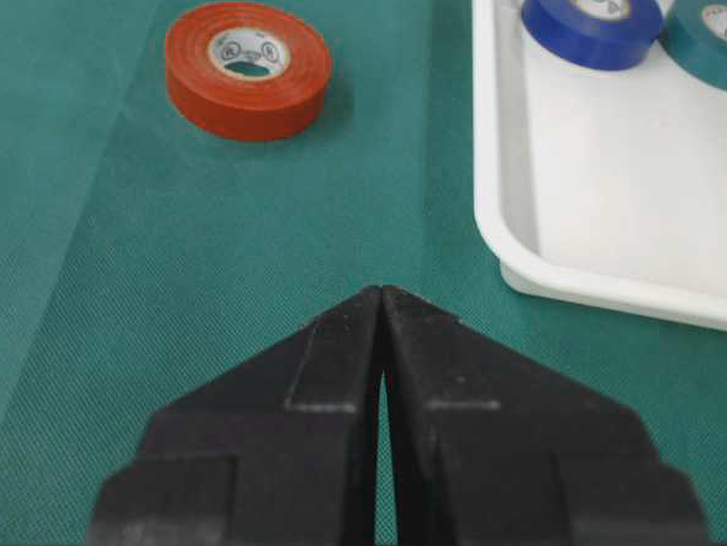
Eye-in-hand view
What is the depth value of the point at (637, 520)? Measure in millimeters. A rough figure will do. 68 millimeters.
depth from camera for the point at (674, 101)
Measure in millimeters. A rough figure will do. 419 millimeters.
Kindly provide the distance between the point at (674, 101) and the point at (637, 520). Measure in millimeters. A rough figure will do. 394 millimeters.
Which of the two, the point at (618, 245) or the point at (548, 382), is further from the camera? The point at (618, 245).
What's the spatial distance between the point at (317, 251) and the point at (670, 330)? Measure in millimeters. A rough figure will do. 147 millimeters.
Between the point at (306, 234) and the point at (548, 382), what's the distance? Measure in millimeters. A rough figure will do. 230 millimeters.
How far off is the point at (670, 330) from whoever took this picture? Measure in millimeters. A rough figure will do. 326 millimeters.
